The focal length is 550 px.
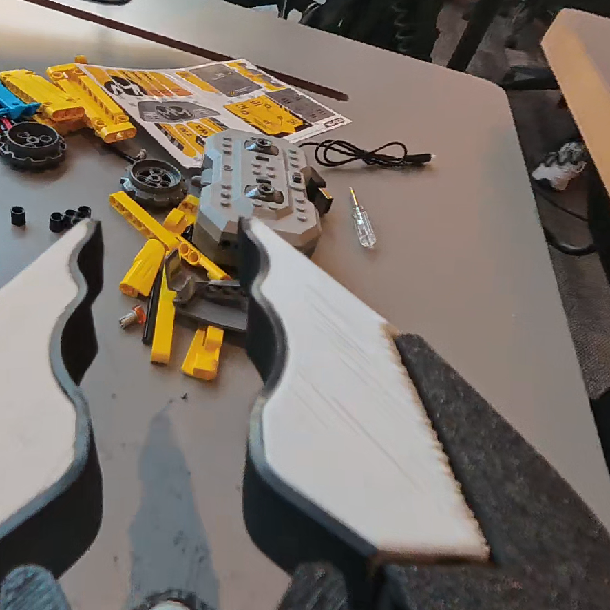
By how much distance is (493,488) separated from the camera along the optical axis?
79mm

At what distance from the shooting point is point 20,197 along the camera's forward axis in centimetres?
27.8

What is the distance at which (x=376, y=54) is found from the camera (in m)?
0.618

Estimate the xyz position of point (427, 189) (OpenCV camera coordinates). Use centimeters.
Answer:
(7.9, -8.4, 42.5)

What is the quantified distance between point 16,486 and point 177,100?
390 millimetres

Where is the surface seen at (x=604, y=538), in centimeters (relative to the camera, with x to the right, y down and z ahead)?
(3.3, 2.7, 7.6)

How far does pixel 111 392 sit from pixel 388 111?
38.8 cm

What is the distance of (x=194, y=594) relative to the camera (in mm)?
179

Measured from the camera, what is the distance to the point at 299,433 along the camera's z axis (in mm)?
80

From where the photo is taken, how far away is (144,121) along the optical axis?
34.9 centimetres

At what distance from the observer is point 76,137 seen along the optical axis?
13.17 inches

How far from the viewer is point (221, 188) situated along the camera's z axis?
0.931ft

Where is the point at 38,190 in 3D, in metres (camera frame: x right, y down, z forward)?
(-0.153, -0.066, 0.287)

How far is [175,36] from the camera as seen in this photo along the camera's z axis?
50.2cm
